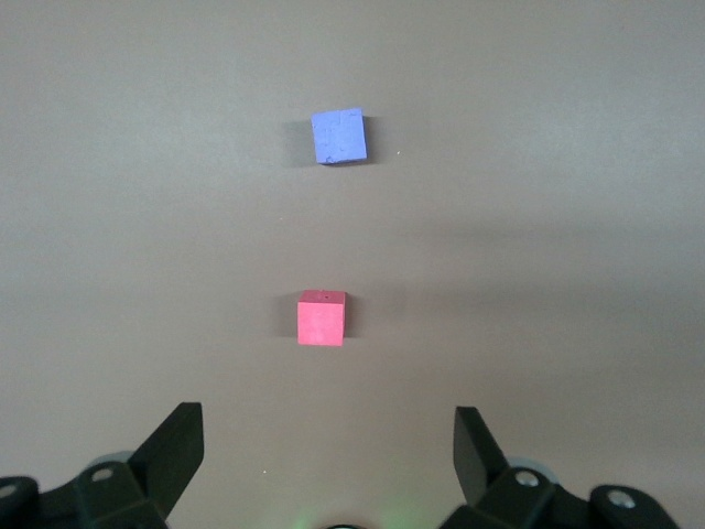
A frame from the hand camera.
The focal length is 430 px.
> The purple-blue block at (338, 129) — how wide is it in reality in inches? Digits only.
2.4
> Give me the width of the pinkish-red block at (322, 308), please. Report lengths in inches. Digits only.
2.5
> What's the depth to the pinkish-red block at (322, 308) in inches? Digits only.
22.2
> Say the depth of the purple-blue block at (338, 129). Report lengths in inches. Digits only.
20.2
